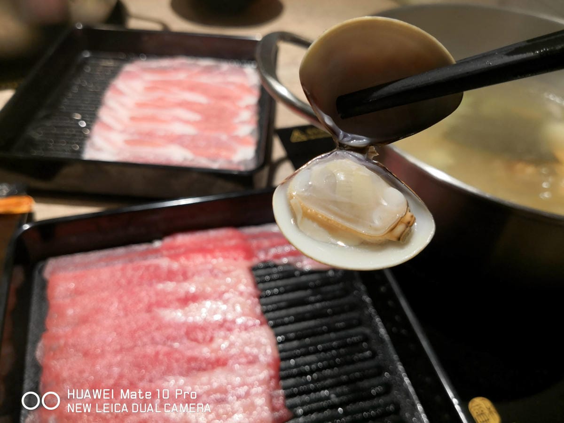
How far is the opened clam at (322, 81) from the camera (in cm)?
12.8
